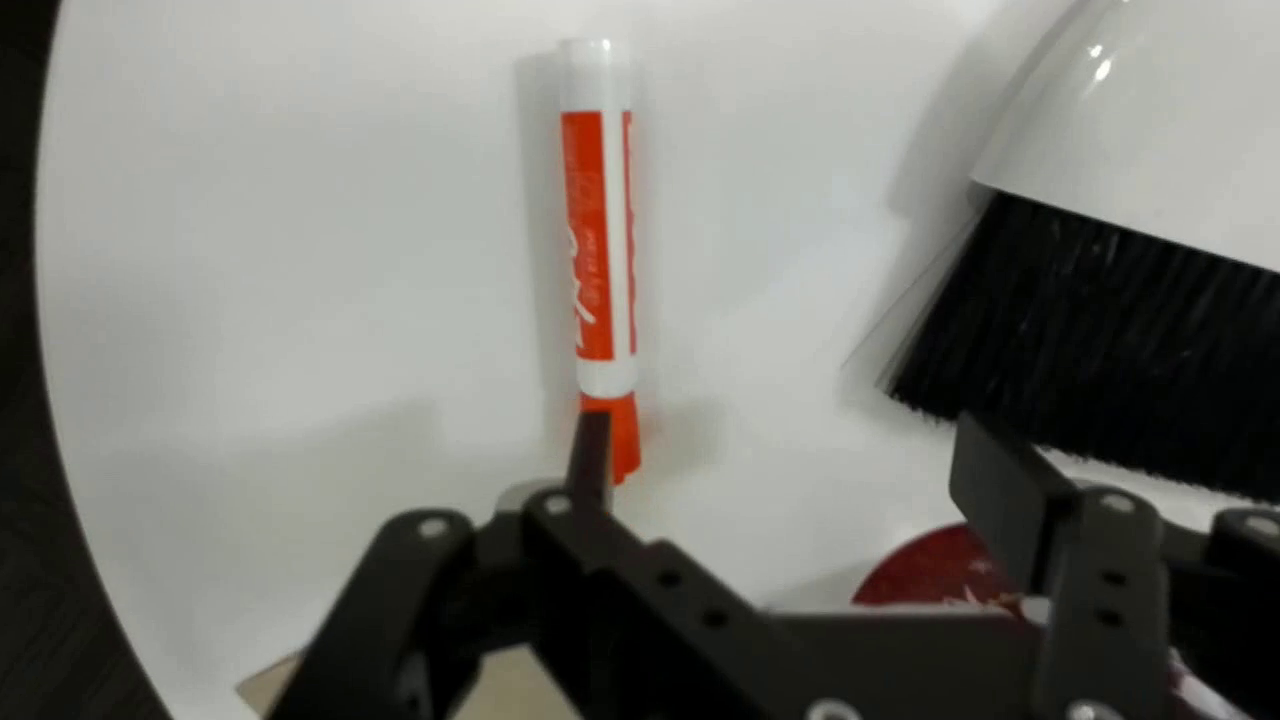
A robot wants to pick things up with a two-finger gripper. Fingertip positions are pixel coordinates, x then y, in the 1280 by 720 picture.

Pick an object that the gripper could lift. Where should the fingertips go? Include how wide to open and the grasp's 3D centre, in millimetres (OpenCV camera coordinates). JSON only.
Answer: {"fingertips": [[534, 273], [673, 270]], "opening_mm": 38, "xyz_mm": [-12, -25, 198]}

